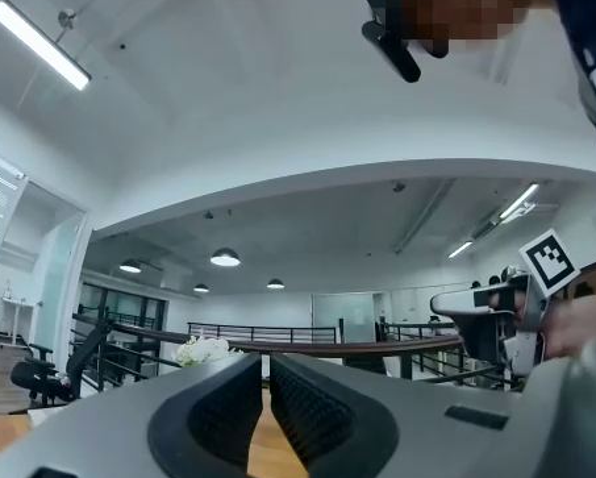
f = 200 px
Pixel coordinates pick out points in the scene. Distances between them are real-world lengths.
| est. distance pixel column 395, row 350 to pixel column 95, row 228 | 3.4 metres |
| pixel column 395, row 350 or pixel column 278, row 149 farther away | Pixel column 278, row 149 |
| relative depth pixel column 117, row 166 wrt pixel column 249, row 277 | -4.0 metres |
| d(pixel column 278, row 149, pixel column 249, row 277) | 5.2 metres |
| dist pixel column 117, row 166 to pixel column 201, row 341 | 3.3 metres |
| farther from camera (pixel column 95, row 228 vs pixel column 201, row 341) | Pixel column 95, row 228 |
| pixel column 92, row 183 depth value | 1.8 metres |
